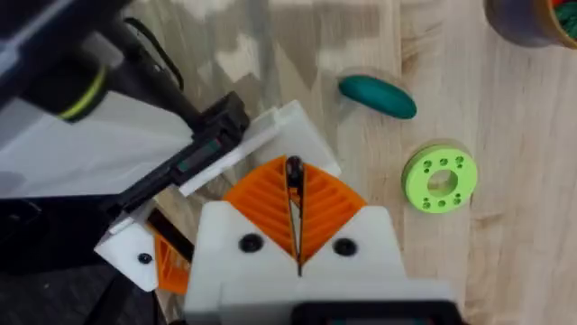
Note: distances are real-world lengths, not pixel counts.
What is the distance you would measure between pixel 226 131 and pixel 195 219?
0.905 ft

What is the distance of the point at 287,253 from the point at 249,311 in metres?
0.03

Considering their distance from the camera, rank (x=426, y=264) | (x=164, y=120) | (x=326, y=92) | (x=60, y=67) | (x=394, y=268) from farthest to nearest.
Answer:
(x=426, y=264)
(x=326, y=92)
(x=164, y=120)
(x=394, y=268)
(x=60, y=67)

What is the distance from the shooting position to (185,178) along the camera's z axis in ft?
0.63

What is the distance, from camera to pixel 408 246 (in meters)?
0.46

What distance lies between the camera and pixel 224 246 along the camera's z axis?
0.12 m

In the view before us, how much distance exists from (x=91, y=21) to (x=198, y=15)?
288mm

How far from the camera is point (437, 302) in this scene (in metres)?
0.09

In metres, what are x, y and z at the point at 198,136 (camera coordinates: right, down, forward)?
(-0.053, -0.012, 0.186)

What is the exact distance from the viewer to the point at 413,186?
403 millimetres

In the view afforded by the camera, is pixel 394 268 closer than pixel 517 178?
Yes

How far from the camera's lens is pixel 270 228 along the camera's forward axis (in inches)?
5.12

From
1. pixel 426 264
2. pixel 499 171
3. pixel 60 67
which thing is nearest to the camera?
pixel 60 67

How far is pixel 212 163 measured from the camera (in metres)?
0.19

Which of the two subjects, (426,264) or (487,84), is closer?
(487,84)

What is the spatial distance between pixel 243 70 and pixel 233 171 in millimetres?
121

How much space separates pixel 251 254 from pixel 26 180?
0.319 ft

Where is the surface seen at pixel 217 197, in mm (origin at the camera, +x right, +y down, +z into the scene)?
(-95, 51, 419)

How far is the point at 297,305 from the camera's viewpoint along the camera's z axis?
96 mm

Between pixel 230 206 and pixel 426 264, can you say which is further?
pixel 426 264

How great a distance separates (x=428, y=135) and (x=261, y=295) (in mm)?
354

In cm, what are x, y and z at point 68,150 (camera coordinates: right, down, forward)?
(-9.0, -0.3, 13.2)

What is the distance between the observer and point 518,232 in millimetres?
459
